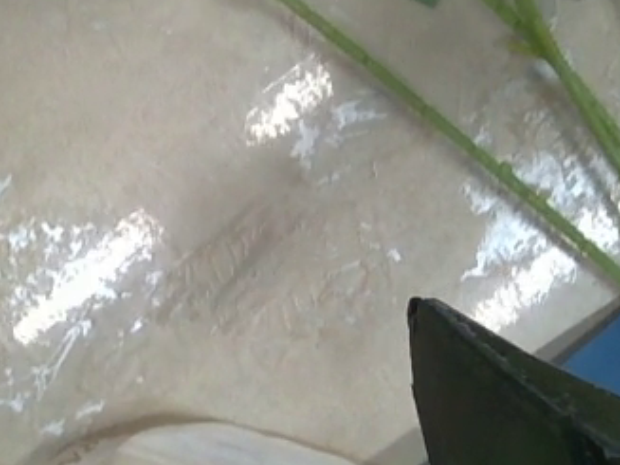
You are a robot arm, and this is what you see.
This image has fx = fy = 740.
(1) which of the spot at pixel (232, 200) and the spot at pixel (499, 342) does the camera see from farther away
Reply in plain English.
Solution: Probably the spot at pixel (232, 200).
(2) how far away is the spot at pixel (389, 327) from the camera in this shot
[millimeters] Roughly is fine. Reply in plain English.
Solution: It's 296 millimeters away.
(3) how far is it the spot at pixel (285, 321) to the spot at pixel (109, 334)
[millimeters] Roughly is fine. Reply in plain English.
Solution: Best guess: 70 millimeters.
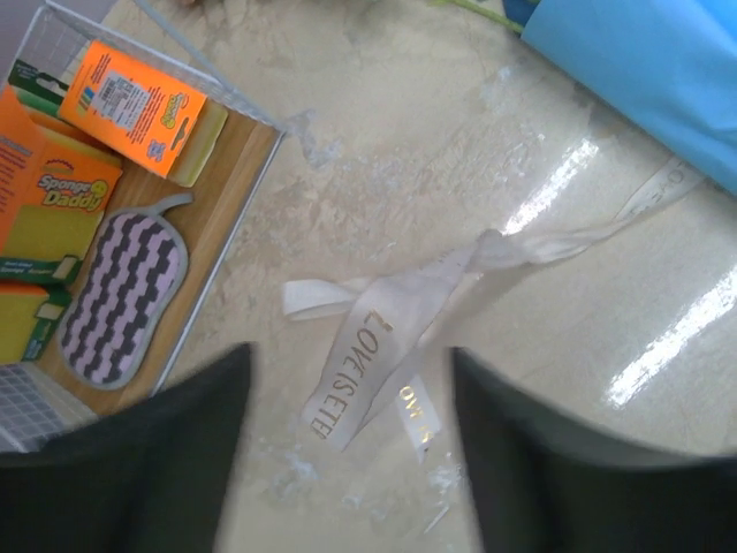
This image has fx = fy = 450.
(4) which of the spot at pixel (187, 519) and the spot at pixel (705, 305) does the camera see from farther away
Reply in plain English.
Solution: Probably the spot at pixel (705, 305).
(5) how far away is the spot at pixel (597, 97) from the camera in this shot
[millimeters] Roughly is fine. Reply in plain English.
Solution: It's 318 millimeters away.
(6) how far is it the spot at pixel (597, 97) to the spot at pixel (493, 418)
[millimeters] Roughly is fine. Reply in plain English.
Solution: Best guess: 308 millimeters.
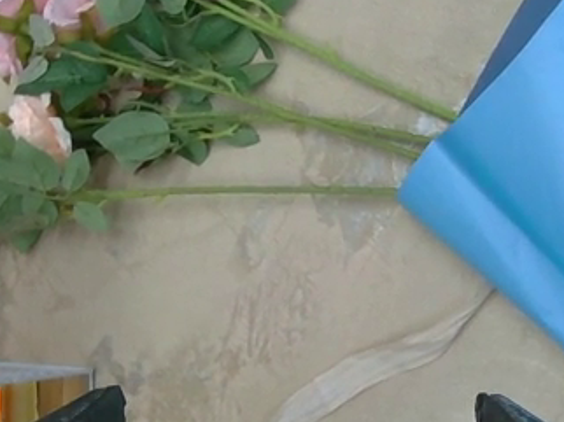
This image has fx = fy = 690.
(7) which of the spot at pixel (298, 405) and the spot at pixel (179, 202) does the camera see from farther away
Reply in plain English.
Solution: Probably the spot at pixel (179, 202).
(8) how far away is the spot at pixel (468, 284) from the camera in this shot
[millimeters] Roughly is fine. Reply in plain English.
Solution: It's 410 millimeters away.
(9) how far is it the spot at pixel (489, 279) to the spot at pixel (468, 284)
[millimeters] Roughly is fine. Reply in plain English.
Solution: Best guess: 35 millimeters.
